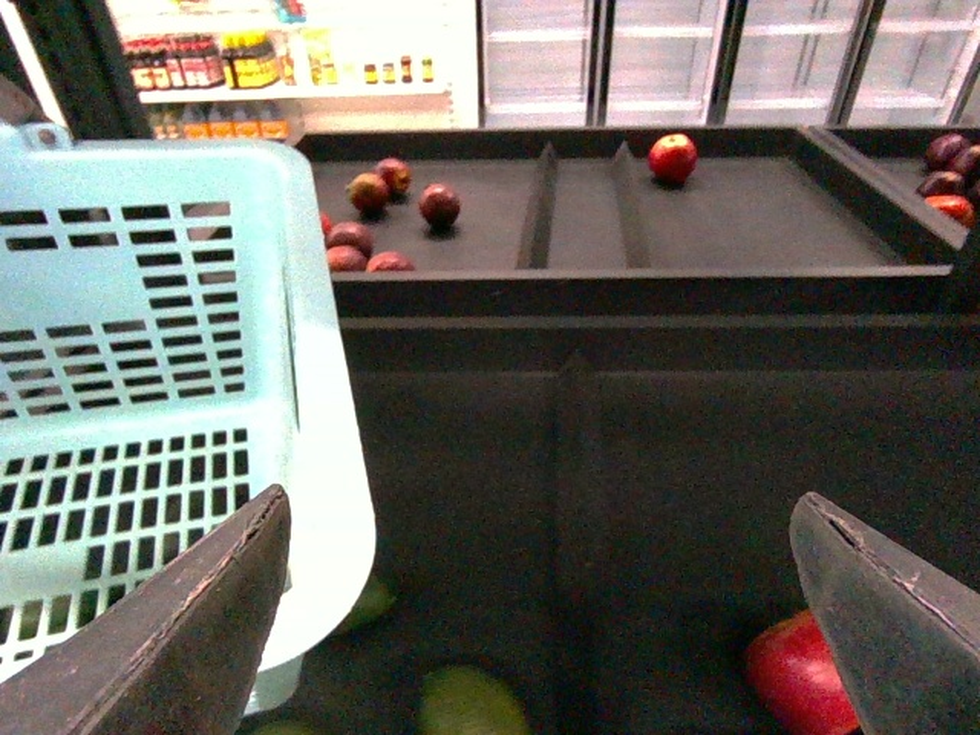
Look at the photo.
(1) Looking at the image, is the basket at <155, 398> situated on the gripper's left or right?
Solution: left
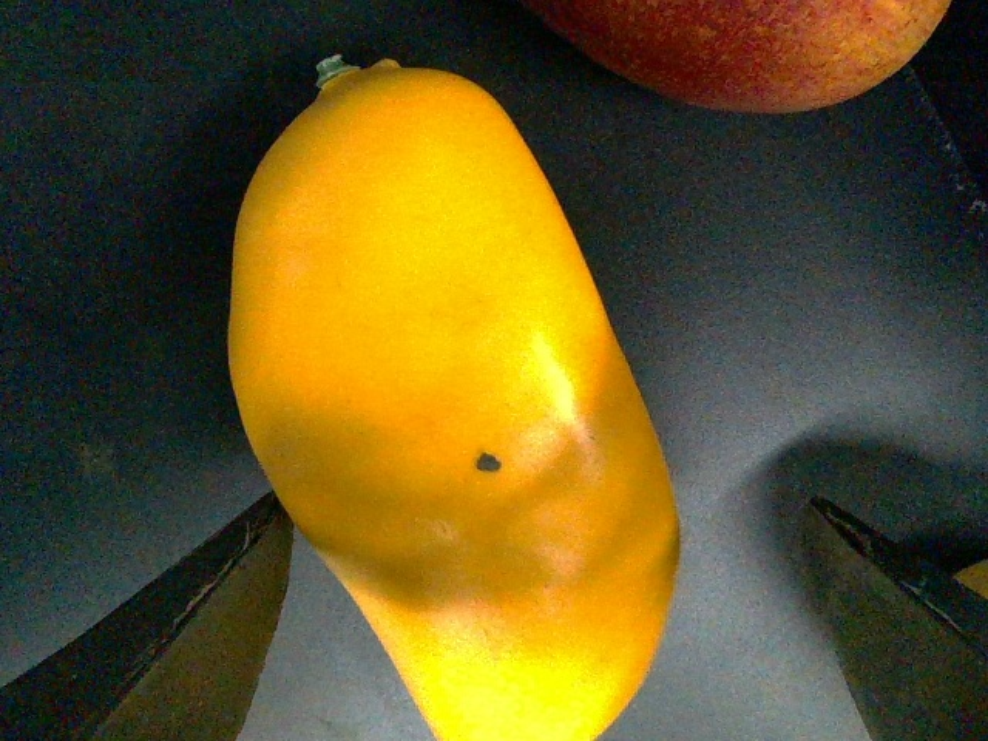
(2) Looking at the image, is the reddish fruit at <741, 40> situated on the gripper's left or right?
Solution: right
